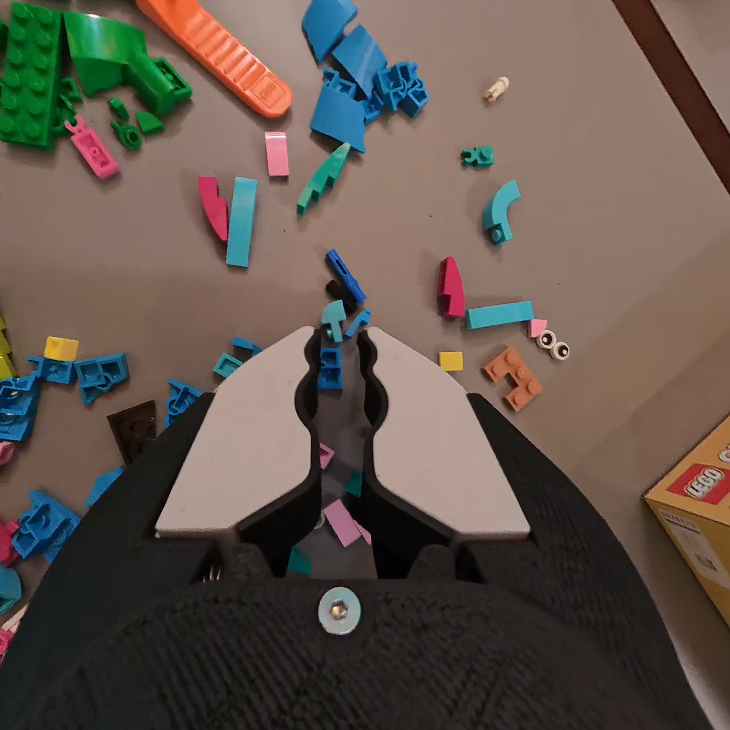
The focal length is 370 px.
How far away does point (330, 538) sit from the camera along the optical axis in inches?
5.87

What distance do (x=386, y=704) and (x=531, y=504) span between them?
42 millimetres

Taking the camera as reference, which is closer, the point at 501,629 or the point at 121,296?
the point at 501,629

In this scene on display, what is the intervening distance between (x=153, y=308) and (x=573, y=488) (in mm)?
143

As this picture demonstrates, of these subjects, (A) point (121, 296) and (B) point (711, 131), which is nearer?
(A) point (121, 296)

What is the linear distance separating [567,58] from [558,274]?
10.4 cm

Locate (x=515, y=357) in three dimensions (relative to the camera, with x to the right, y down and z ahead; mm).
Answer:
(64, -4, 163)

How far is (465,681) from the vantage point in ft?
0.149

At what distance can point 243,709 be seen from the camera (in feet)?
0.137

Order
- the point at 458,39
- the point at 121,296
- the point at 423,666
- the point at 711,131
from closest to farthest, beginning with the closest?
the point at 423,666
the point at 121,296
the point at 458,39
the point at 711,131

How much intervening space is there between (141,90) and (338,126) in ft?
0.244

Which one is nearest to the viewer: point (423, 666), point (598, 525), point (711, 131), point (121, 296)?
point (423, 666)

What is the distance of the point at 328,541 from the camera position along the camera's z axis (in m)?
0.149

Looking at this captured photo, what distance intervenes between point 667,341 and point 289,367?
186mm

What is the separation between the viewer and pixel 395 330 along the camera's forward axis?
0.157m

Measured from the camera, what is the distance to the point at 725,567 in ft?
0.539

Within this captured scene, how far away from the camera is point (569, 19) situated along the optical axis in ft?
0.582

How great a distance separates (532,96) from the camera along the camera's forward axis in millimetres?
173

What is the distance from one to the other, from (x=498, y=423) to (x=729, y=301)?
0.622ft

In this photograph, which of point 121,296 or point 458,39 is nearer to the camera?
point 121,296

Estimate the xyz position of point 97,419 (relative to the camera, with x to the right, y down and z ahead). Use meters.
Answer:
(-0.099, 0.020, 0.131)

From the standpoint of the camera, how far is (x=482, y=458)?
0.079 m

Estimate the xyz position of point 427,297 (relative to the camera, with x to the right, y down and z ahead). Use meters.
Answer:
(0.026, -0.029, 0.160)
